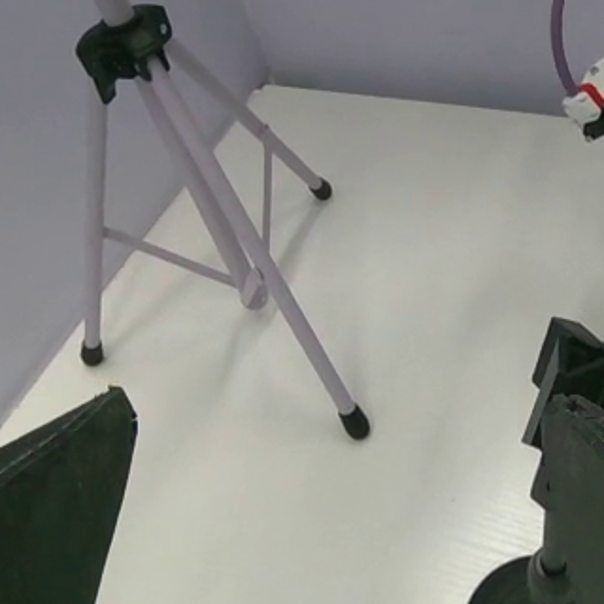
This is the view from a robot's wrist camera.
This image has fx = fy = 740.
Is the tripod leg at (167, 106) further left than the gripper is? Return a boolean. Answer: True
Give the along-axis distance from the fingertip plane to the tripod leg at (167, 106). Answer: Around 32.7 cm
